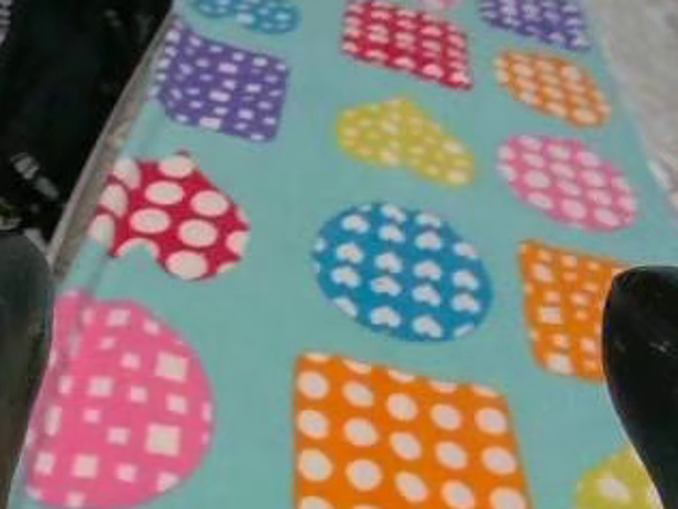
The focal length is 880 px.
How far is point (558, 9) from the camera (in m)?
1.036
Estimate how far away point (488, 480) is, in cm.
49.4
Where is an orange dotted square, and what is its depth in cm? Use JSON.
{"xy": [408, 473], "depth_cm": 48.4}
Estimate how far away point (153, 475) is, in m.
0.443
